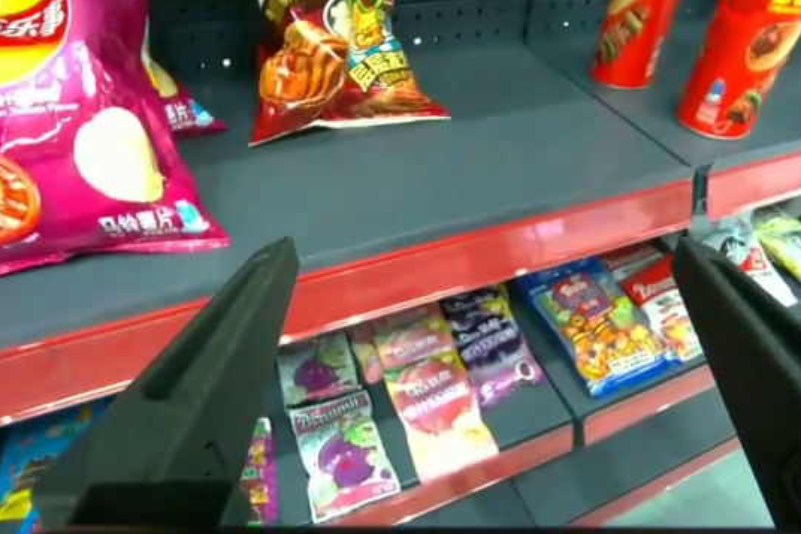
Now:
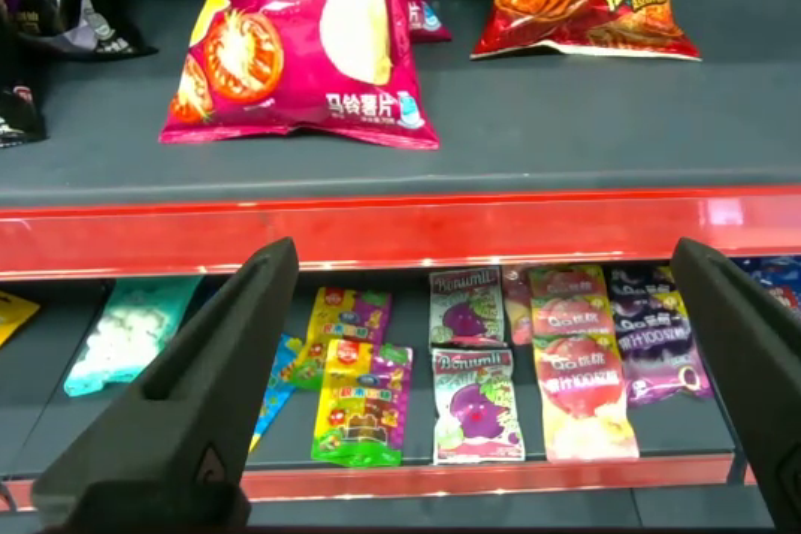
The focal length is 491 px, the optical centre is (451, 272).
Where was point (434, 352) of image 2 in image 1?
[291, 414]
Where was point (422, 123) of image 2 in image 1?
[207, 225]
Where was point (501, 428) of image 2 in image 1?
[372, 468]
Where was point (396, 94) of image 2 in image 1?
[174, 206]
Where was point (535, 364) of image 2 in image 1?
[391, 397]
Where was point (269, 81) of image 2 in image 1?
[28, 217]
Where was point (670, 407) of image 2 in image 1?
[515, 400]
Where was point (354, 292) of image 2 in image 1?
hidden
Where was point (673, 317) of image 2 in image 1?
[501, 321]
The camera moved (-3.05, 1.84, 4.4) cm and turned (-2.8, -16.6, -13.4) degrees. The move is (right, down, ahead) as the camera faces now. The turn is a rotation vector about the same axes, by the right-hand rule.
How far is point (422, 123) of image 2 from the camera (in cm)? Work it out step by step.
In image 1: (207, 225)
Lens distortion: small
Without the rotation = (207, 225) rotated by (2.8, 16.6, 13.4) degrees = (382, 171)
Parallax in y = 171 - 123 = 48 px
Pixels from centre = 171 - 272 = -101 px
Depth = (focal length * move down - pixels from centre * move ahead) / parallax = (491 * 1.84 - (-101) * 4.4) / 48 = (903.44 - (-444.4)) / 48 = 1347.84 / 48 = 28.1 cm
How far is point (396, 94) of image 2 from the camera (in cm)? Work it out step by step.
In image 1: (174, 206)
Lens distortion: small
Without the rotation = (174, 206) rotated by (2.8, 16.6, 13.4) degrees = (359, 148)
Parallax in y = 148 - 94 = 54 px
Pixels from centre = 148 - 272 = -124 px
Depth = (focal length * move down - pixels from centre * move ahead) / parallax = (491 * 1.84 - (-124) * 4.4) / 54 = (903.44 - (-545.6)) / 54 = 1449.04 / 54 = 26.8 cm
